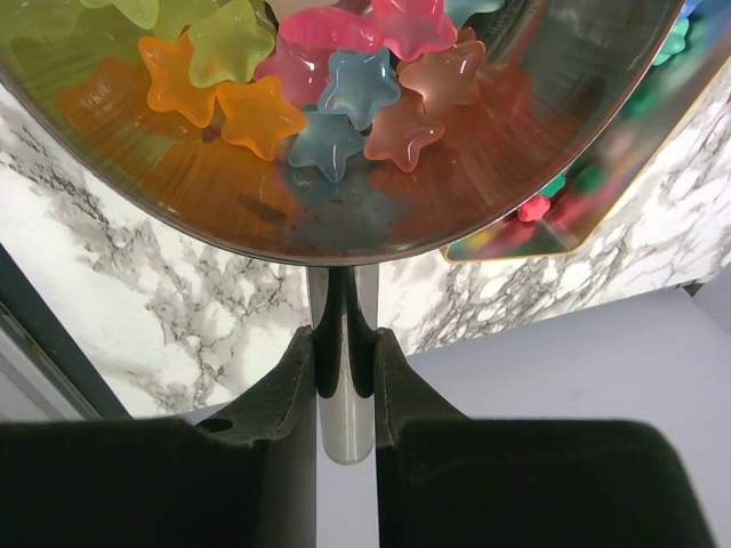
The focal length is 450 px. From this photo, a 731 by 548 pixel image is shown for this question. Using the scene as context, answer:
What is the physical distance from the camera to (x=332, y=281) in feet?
0.360

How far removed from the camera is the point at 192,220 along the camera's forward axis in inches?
3.45

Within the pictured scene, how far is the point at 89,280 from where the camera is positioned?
258 mm

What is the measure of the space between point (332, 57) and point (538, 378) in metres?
0.504

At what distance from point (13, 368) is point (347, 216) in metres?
0.305

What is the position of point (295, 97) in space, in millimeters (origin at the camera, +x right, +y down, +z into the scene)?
(-16, -39, 98)

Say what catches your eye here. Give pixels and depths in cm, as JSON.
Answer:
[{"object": "metal scoop", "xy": [548, 114], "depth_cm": 9.6}]

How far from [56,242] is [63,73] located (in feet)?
0.627

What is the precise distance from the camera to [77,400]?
343 mm

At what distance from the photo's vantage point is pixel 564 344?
55.6 cm

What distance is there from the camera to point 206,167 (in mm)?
95

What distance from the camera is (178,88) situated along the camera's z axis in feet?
0.303

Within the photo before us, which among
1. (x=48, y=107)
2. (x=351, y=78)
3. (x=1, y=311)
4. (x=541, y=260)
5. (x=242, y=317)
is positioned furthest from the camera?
(x=541, y=260)

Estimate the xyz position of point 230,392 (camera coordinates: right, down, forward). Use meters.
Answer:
(-0.125, 0.104, 0.403)

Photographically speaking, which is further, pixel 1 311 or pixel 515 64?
pixel 1 311

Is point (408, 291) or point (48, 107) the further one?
point (408, 291)

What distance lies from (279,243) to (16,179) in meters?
0.182

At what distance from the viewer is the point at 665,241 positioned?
463mm
